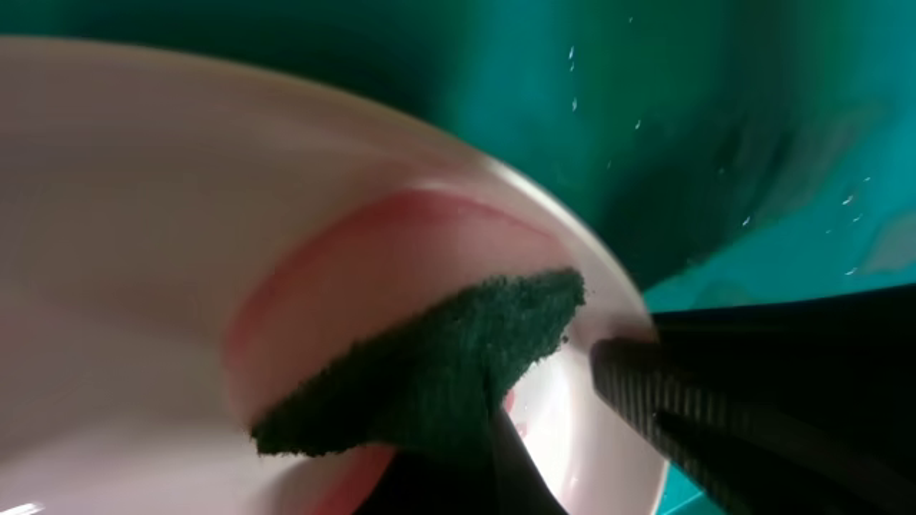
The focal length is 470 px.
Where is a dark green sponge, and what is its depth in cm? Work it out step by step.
Position in the image: (405, 394)
Opposite edges: (401, 325), (468, 462)
Span in pixels = sqrt((468 - 401)^2 + (462 - 325)^2) = 153 px
Real span: about 2.5 cm
Distance from the camera = focal length * real span / span in pixels = 470 * 2.5 / 153 = 7.7 cm
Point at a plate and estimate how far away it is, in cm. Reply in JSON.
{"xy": [186, 159], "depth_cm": 6.6}
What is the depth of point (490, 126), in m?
0.079
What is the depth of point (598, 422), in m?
0.111
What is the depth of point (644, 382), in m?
0.081
